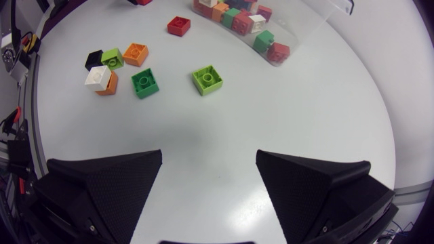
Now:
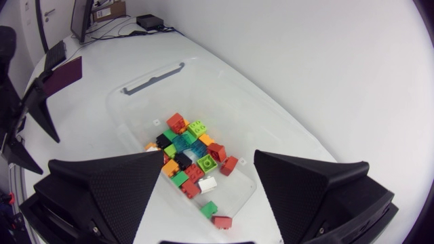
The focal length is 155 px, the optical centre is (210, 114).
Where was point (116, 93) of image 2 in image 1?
out of view
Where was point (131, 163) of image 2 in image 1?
on the gripper
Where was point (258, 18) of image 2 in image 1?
out of view
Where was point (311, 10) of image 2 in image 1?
out of view
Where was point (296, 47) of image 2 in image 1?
out of view
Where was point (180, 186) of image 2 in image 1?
[233, 19]
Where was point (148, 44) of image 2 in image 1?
out of view
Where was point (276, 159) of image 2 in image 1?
on the gripper
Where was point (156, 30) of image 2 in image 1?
out of view
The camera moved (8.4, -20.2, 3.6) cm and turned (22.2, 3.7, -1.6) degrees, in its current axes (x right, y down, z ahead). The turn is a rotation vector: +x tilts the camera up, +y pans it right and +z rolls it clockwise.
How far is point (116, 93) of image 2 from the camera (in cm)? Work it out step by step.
Match in image 1: out of view, so can't triangulate
Depth ≈ 19.2 cm
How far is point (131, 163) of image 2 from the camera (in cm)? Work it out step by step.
Match in image 1: it moves with the camera, so can't triangulate
Depth ≈ 6.2 cm
